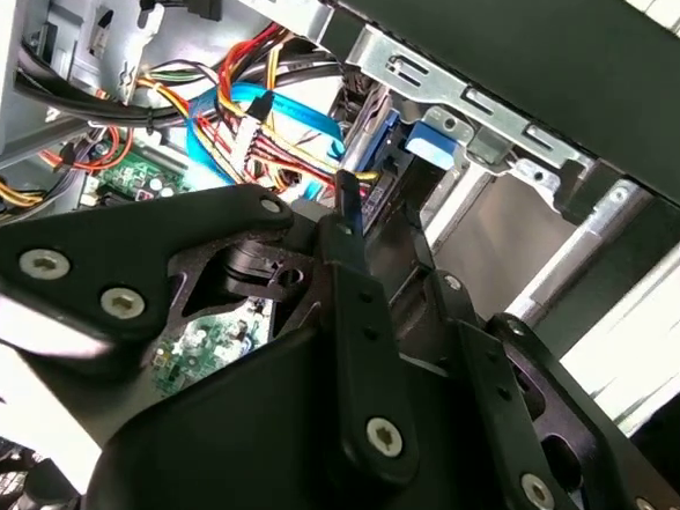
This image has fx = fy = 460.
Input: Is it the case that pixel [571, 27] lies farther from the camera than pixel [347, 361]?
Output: Yes
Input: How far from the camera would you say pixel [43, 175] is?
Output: About 33.2 cm from the camera.
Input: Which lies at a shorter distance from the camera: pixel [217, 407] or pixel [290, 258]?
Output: Pixel [217, 407] is closest.
